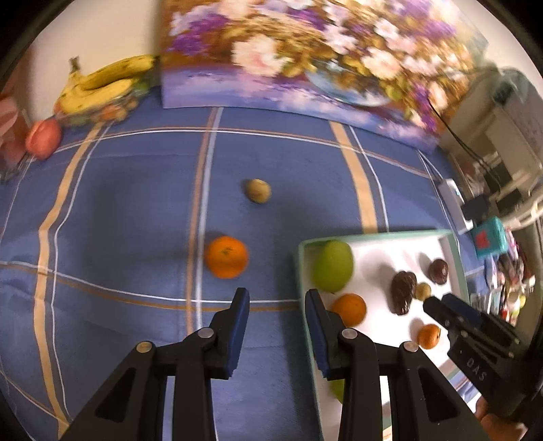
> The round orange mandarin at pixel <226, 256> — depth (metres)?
0.173 metres
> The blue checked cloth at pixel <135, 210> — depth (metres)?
0.194 metres
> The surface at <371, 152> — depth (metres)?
0.310 metres
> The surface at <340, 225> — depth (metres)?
0.239 metres
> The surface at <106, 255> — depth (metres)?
0.169 metres
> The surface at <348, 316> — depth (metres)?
0.175 metres
